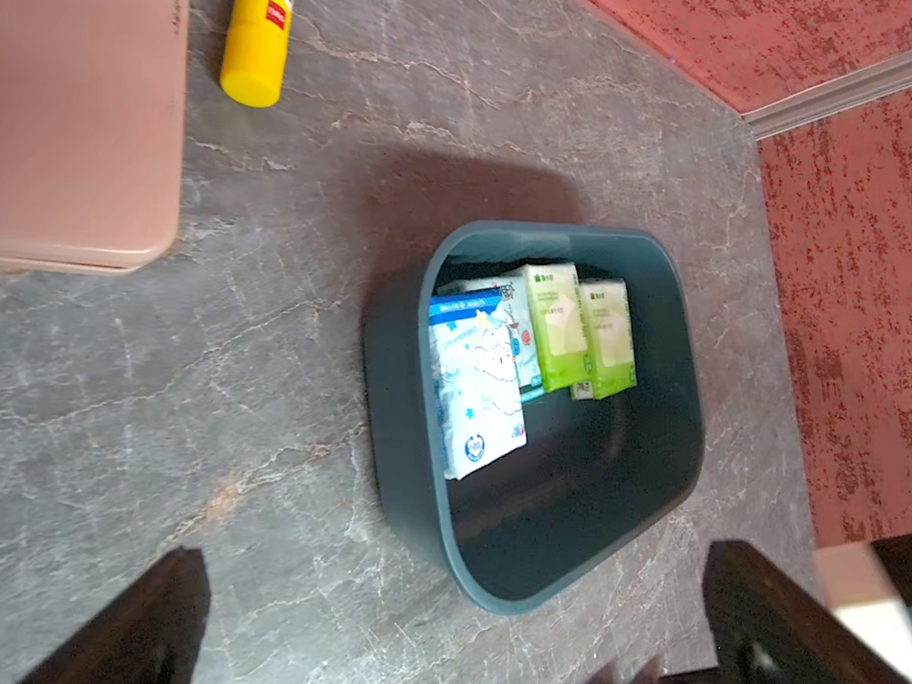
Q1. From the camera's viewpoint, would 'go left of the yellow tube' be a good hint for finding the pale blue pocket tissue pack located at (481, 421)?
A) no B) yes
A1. A

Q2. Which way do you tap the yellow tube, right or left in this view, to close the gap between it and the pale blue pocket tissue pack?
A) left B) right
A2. B

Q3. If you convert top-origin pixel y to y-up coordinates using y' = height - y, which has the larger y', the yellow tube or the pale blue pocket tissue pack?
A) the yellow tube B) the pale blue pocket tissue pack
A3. A

